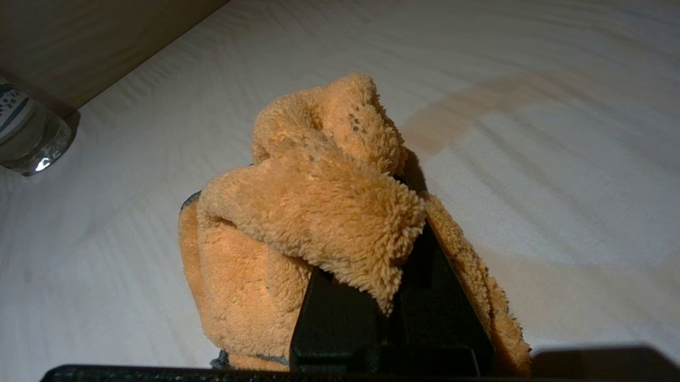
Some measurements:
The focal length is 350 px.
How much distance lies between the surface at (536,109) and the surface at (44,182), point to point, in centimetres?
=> About 38.6 centimeters.
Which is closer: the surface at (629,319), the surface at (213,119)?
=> The surface at (629,319).
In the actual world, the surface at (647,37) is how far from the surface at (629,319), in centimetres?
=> About 14.9 centimeters.
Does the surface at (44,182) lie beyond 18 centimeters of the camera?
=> Yes.
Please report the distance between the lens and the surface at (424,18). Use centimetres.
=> About 24.7 centimeters.
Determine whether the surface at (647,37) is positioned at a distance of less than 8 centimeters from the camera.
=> No.
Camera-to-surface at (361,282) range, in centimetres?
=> About 8.3 centimeters.
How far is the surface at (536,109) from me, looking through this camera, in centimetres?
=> About 17.6 centimeters.
